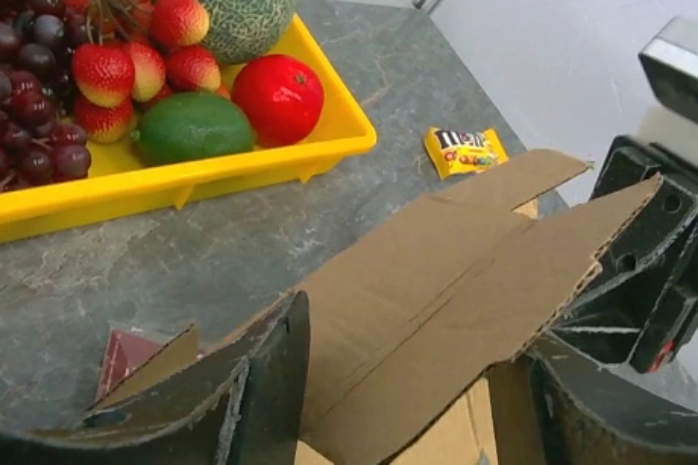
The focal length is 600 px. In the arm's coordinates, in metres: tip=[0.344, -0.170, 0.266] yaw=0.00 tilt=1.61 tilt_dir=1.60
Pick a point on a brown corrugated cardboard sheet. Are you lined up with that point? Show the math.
Brown corrugated cardboard sheet: at (449, 287)
Spot straight below the gripper: (384, 315)
Error right in the image ≈ 0.012 m
Error up in the image ≈ 0.007 m
Image right, in the arm's axes = (cos(yaw), sin(yaw)) = (cos(0.00), sin(0.00)) = (1.000, 0.000)
Image up, in the arm's axes = (-sin(yaw), cos(yaw)) = (0.000, 1.000)
Move = error right · image right + error up · image up = 0.012 · (1.000, 0.000) + 0.007 · (0.000, 1.000) = (0.012, 0.007) m
Goal = tip + move = (0.344, -0.170) + (0.012, 0.007) = (0.356, -0.163) m
Distance to move = √(0.012² + 0.007²) = 0.014 m
Lined up (within 0.02 m)? 0.014 < 0.02, so yes
